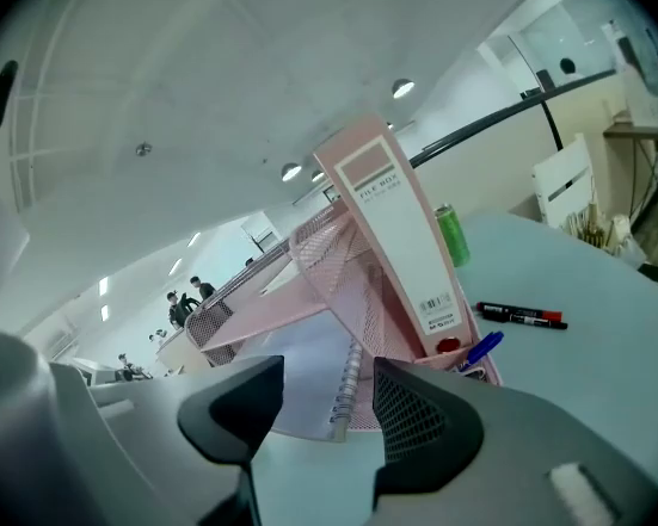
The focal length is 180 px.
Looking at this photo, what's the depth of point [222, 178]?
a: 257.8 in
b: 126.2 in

b: 126.2 in

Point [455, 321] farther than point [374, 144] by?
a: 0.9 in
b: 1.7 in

b: 1.7 in

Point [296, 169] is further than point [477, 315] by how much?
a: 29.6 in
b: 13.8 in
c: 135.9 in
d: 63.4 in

c: 135.9 in

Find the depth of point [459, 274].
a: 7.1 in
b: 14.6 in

b: 14.6 in

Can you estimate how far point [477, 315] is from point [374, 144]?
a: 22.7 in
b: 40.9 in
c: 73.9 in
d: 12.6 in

d: 12.6 in

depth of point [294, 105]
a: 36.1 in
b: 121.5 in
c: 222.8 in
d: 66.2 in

b: 121.5 in

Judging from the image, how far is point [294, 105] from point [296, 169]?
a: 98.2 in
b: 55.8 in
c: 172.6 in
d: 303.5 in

b: 55.8 in

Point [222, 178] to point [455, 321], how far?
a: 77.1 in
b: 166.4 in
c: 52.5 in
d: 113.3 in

b: 166.4 in

